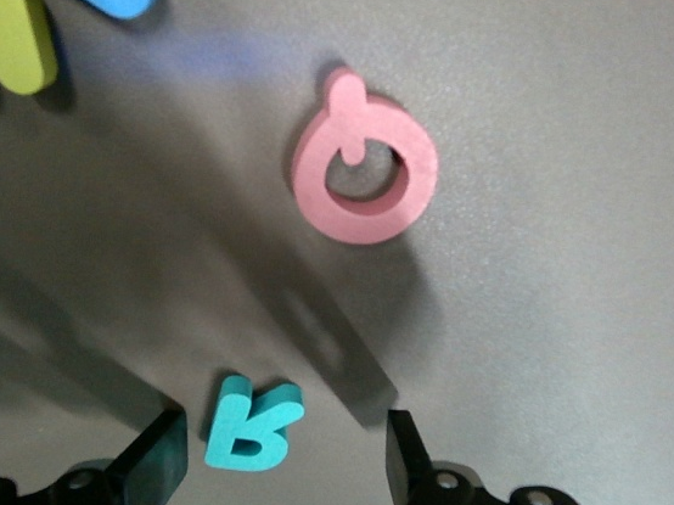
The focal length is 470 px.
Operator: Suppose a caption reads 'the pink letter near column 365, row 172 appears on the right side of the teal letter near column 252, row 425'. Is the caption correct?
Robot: yes
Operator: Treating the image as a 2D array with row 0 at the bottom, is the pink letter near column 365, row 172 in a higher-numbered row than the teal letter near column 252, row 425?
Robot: yes
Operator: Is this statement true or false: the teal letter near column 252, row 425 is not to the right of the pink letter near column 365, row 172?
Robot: true
